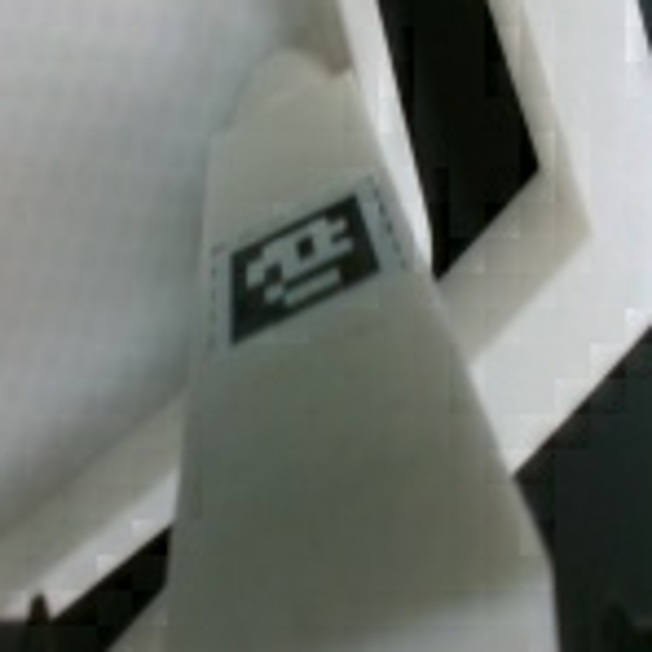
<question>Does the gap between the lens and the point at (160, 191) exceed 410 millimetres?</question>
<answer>Nope</answer>
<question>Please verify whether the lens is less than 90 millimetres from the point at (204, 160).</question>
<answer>Nope</answer>
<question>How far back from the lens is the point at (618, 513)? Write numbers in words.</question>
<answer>Two hundred eleven millimetres</answer>
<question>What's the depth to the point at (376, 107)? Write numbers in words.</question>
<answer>One hundred fifty millimetres</answer>
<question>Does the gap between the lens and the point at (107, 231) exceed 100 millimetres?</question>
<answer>Yep</answer>
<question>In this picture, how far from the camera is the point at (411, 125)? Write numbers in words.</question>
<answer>One hundred seventy-seven millimetres</answer>
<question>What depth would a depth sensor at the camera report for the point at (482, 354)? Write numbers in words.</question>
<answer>One hundred fifty-eight millimetres</answer>
